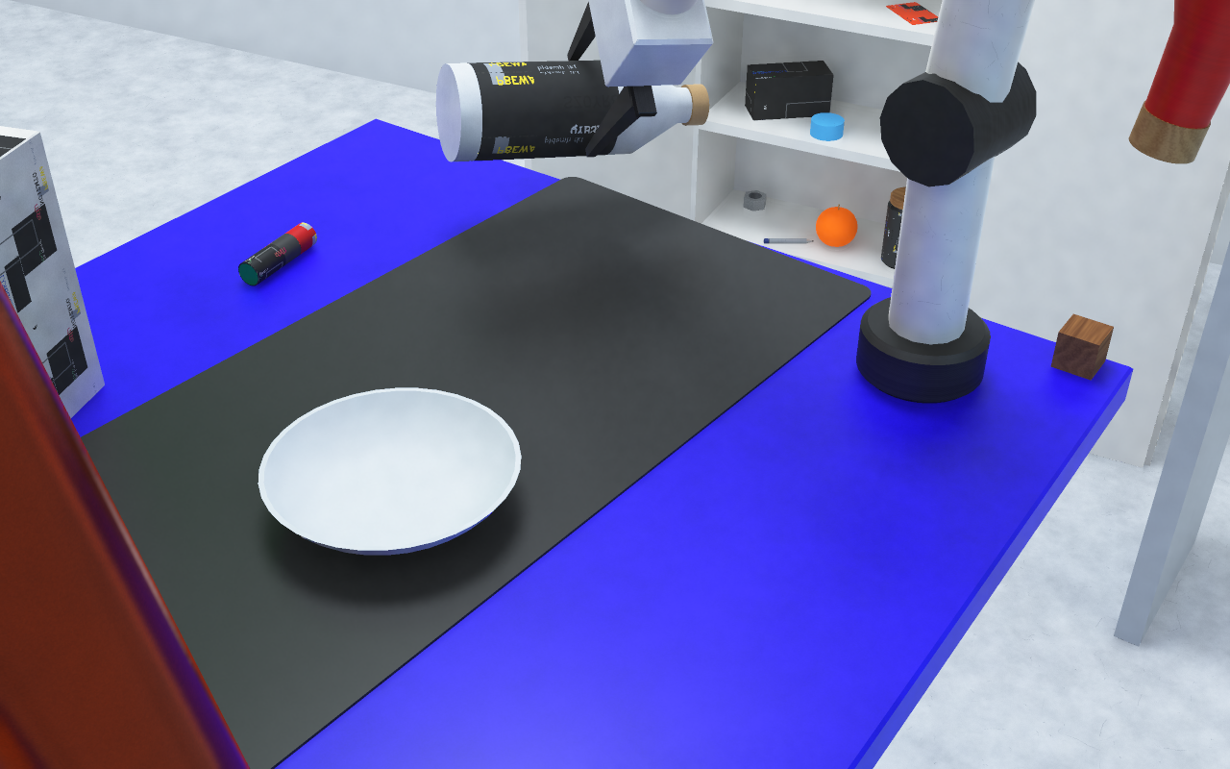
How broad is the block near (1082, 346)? approximately 3.1 cm
